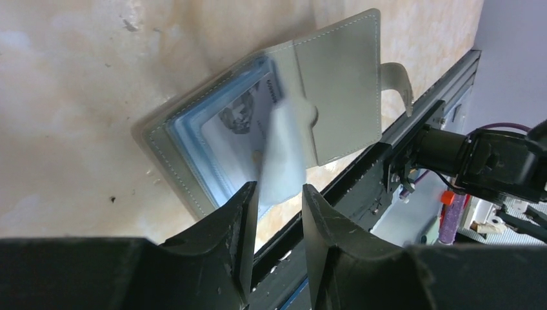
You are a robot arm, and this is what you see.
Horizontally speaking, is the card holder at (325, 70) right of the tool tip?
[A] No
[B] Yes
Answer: [B] Yes
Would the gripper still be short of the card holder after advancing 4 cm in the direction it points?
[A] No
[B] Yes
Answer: [B] Yes
